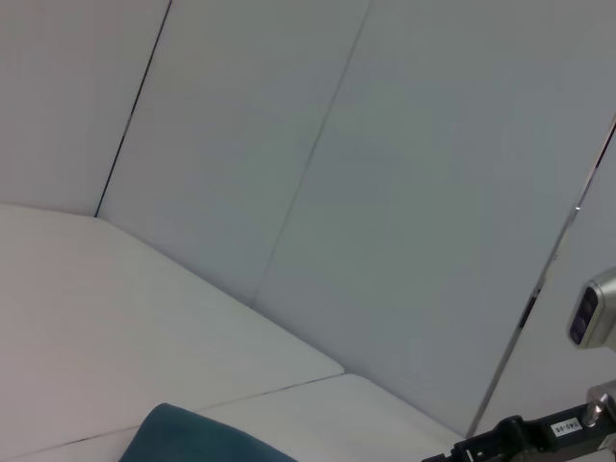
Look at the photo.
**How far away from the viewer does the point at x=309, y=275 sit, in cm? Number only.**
91.3

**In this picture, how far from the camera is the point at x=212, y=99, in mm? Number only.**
1025

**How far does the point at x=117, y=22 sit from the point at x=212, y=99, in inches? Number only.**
8.0

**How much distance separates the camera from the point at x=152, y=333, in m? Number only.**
0.690

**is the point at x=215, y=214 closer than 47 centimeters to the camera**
no

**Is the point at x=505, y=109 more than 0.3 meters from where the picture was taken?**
yes

